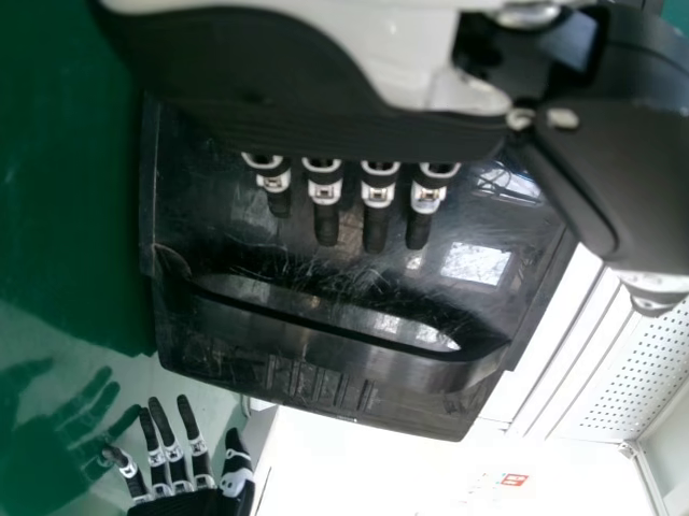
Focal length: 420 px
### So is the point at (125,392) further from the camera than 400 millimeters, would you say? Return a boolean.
false

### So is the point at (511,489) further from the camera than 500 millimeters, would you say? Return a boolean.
true

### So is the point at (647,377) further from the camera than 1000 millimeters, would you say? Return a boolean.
false

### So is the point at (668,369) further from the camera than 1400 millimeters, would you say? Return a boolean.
false

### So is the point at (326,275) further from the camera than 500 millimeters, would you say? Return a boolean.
false

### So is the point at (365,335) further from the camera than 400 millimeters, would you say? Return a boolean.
false

